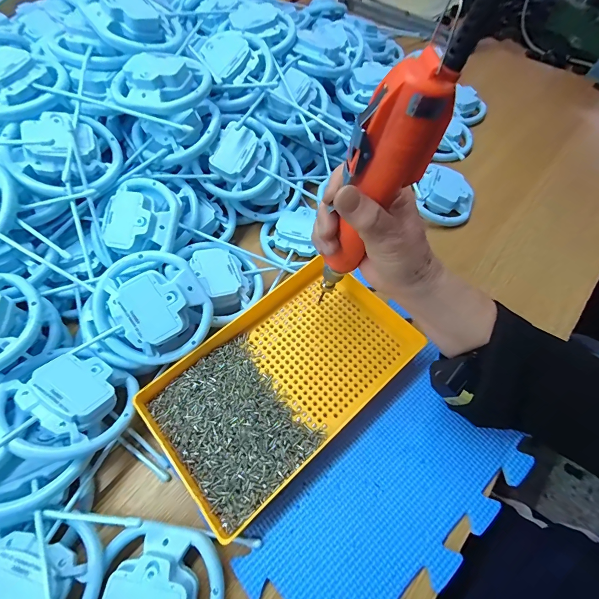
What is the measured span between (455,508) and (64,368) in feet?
1.175

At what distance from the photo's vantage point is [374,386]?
0.328m

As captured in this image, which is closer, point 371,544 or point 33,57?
point 371,544

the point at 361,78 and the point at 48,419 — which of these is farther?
the point at 361,78

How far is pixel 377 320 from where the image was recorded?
359 millimetres

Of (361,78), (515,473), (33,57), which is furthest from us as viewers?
(361,78)

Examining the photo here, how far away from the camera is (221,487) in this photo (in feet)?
0.900

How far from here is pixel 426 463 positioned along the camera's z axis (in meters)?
0.303

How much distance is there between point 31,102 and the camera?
0.337 m

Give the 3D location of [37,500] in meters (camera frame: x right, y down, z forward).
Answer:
(-0.199, 0.153, 0.252)

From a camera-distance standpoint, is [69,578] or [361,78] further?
[361,78]

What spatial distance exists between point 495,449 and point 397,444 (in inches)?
3.56

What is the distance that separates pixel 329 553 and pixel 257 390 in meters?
0.145

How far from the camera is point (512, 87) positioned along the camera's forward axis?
73.5cm

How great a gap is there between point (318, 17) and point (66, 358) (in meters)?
0.771

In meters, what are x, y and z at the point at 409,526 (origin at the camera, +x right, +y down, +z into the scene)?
(0.093, 0.192, 0.280)

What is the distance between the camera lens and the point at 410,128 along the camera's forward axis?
183mm

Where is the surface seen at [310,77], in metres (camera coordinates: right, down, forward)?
(0.014, -0.292, 0.436)

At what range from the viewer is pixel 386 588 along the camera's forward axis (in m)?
0.260

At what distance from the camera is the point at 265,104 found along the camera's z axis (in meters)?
0.421

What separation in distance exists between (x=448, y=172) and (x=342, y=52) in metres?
0.250

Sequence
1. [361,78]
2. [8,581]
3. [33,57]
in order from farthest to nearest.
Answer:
[361,78], [33,57], [8,581]

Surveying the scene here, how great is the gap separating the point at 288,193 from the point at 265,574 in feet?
1.293
